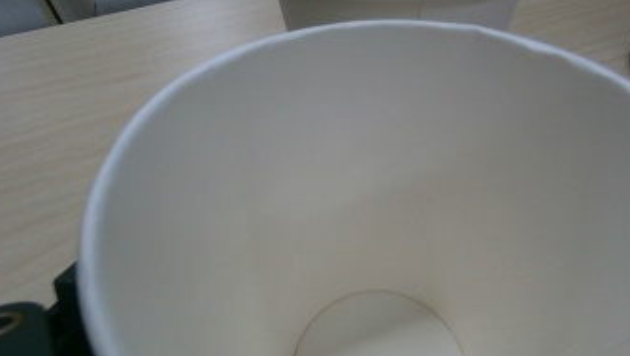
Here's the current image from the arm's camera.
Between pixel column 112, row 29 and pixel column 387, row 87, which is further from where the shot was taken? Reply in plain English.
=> Pixel column 112, row 29 is farther.
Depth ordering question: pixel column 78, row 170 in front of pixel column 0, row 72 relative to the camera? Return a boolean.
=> True
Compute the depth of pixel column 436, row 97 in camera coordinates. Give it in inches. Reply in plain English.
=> The depth is 3.8in.
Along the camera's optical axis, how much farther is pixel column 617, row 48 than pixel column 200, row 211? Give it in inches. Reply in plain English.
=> Close to 6.8in.
